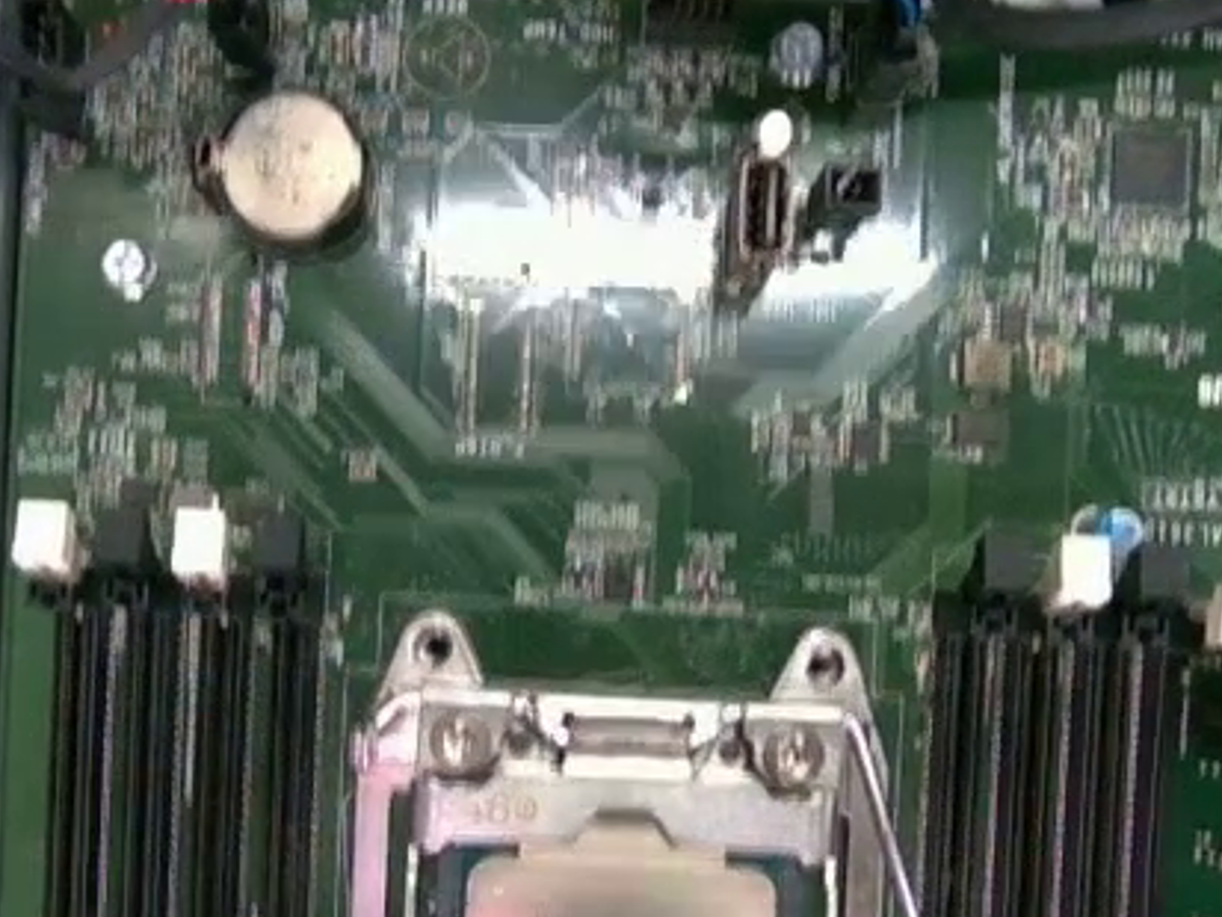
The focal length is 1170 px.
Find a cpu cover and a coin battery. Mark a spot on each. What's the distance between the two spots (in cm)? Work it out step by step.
Cpu cover: at (625, 806), depth ≈ 16.1 cm
Coin battery: at (288, 173), depth ≈ 16.2 cm
Difference across the image ≈ 9.9 cm
Depth difference = 16.2 - 16.1 = 0.1 cm
Straight-line distance = √(difference across the image² + depth difference²) = √(9.9² + 0.1²) = 9.9 cm
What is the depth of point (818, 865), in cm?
16.3
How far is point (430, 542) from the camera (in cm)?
16.8
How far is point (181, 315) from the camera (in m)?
0.167
